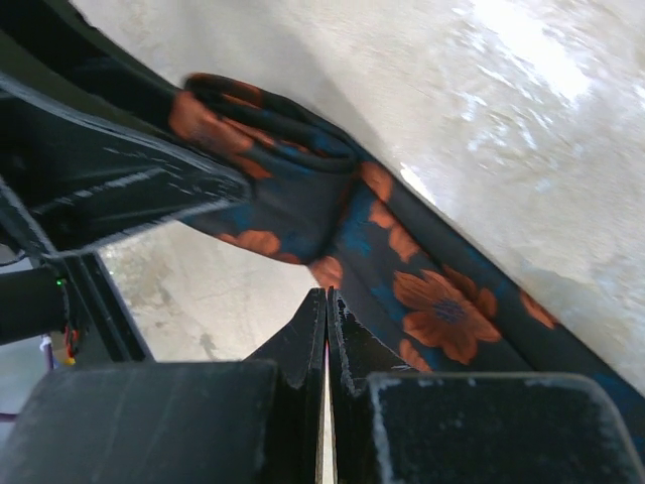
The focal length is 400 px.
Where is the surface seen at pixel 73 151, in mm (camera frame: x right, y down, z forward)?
(-87, -33, 133)

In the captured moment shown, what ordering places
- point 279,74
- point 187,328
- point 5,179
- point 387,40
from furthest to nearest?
point 187,328 → point 279,74 → point 387,40 → point 5,179

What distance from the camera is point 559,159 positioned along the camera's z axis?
142 mm

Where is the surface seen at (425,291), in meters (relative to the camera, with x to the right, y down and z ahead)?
(0.040, 0.018, 0.168)

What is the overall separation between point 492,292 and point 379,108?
94 millimetres

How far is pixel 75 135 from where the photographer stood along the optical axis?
0.13 m

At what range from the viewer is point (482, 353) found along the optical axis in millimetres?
156

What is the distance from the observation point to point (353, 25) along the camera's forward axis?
18.2 cm

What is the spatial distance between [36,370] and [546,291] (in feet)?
1.81

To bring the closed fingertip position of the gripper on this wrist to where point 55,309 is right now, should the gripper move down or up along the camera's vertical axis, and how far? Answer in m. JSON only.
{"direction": "down", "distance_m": 0.038}

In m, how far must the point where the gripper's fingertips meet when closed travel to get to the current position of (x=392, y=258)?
0.04

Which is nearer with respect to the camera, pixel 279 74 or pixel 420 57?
pixel 420 57

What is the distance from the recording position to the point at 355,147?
0.19m

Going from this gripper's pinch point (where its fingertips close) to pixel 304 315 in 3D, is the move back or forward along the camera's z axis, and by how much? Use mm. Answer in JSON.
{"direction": "back", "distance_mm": 33}

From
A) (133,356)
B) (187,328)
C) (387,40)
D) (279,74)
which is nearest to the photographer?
(387,40)

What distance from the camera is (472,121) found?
0.16 metres

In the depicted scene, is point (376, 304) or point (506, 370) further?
point (376, 304)

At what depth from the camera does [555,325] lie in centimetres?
14.8

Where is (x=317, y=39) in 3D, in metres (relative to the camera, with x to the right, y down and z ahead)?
(-0.006, -0.103, 0.194)

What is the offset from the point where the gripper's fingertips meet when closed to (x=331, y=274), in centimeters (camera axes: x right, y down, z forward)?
(0.2, -0.5, 5.0)

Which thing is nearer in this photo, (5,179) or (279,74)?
(5,179)

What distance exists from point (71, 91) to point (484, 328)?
0.547ft

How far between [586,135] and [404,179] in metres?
0.07

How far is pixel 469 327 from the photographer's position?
0.16 meters

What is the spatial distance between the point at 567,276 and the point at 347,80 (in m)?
0.13

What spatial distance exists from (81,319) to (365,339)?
1.199 ft

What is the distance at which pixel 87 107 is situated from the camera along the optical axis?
0.413 ft
